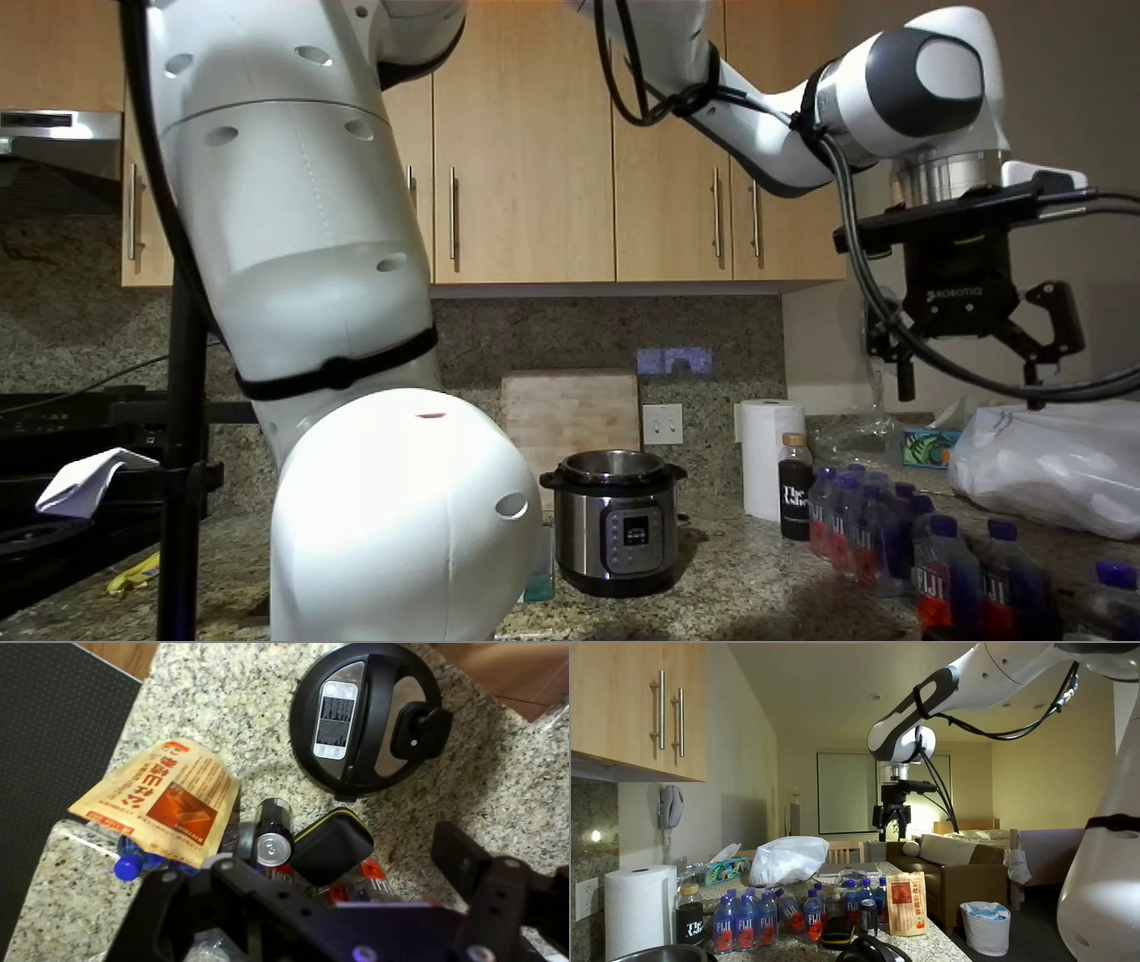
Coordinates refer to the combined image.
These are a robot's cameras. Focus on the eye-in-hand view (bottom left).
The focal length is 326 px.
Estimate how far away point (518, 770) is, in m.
0.53
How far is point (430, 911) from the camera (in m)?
0.09
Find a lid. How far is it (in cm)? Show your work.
Pixel: (370, 721)
Endpoints: (292, 751), (437, 682)
Apparent size = √((437 - 292)² + (751 - 682)²) = 161 px
Actual size ≈ 22.0 cm
Distance from the camera = focal length · actual size / apparent size = 326 · 22.0 / 161 = 44.5 cm
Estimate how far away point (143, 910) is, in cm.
9.2
